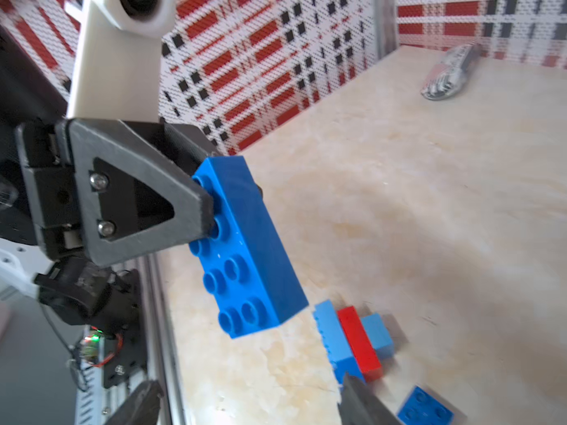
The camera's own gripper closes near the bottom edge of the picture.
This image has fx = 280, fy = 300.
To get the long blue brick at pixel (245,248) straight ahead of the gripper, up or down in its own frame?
Up.
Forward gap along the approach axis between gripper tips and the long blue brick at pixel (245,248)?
1.0 inches.
